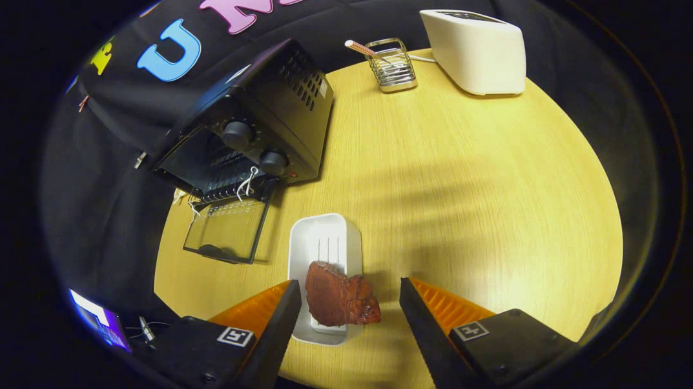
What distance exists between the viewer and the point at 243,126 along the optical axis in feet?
0.660

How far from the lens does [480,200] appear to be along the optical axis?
20.5 centimetres

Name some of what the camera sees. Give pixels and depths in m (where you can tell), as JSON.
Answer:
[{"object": "small wire holder", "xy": [392, 65]}, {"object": "pink-and-white striped stick", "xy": [360, 48], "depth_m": 0.265}, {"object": "thin white cord", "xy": [423, 59]}, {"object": "lit screen", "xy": [95, 320]}, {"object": "round wooden table", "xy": [476, 203], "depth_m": 0.206}, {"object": "meat", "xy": [340, 297]}]

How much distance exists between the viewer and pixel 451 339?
61 mm

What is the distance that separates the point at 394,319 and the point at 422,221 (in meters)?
0.128

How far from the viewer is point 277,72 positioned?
0.227m

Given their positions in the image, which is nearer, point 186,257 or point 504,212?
point 504,212

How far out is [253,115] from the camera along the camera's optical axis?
19.8cm

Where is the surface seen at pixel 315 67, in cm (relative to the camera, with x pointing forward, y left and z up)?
(32.5, 5.8, 27.3)

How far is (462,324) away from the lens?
7.1 centimetres

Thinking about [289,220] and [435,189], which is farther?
[289,220]

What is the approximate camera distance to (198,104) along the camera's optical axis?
0.733ft

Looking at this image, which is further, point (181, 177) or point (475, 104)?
point (181, 177)

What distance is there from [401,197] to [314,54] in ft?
1.996

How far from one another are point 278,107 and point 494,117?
0.307m

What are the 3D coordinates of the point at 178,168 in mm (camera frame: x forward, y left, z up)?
(334, 348, 66)

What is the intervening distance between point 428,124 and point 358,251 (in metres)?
0.233

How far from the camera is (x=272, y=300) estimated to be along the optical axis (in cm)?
10.8
